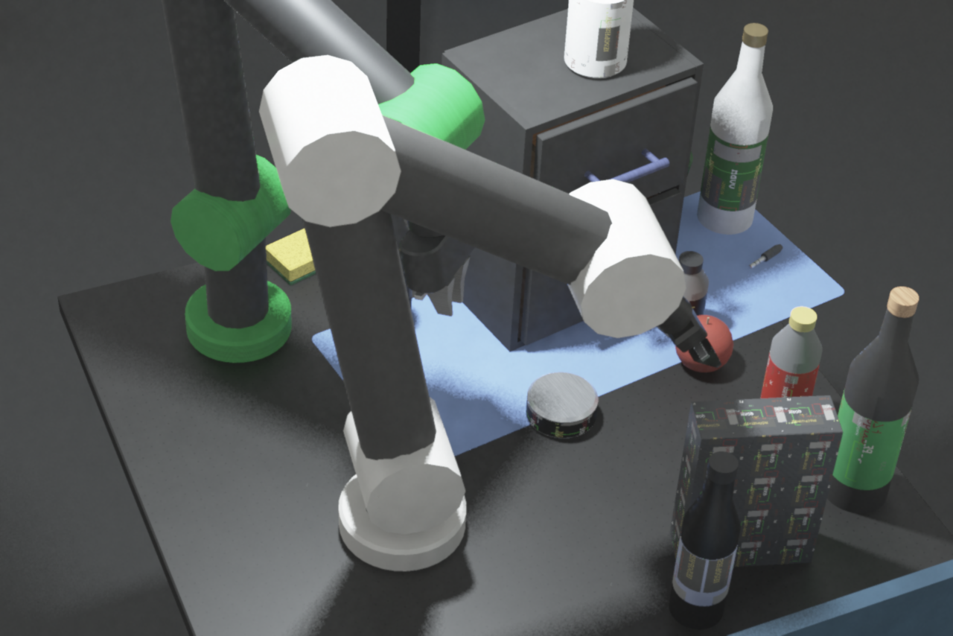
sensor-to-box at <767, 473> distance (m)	2.0
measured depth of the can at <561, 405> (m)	2.2
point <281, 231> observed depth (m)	3.9
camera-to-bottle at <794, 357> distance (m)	2.2
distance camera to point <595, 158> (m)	2.2
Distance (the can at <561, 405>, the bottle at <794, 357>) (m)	0.3
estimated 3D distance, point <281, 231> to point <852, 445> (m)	2.0
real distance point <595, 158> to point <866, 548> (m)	0.5
